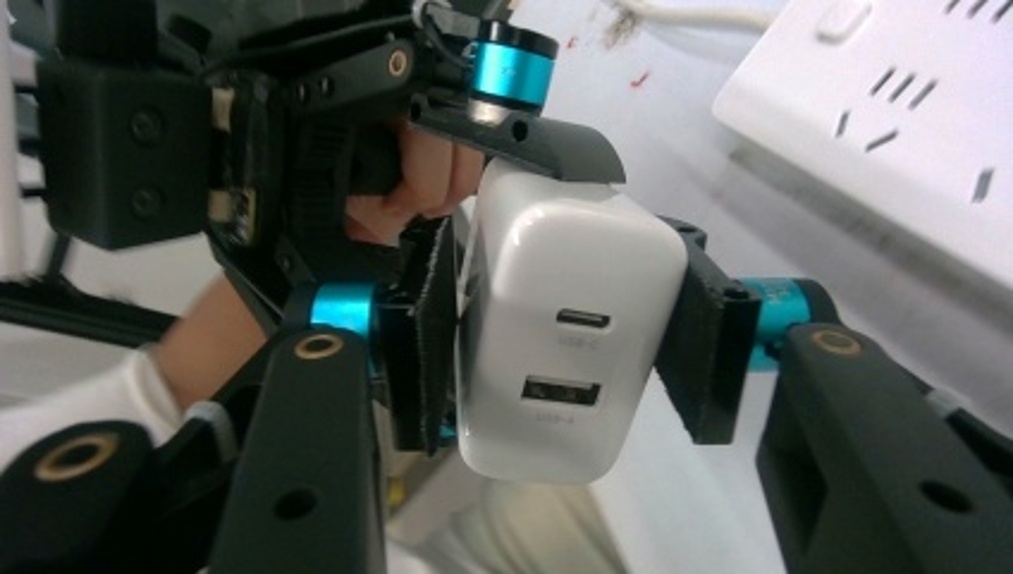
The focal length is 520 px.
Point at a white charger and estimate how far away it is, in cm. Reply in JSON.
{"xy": [574, 259], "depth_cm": 8.7}
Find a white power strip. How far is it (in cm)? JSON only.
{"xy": [866, 89], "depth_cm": 14.8}
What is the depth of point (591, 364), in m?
0.09
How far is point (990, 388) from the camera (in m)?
0.13
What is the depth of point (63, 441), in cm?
5.7
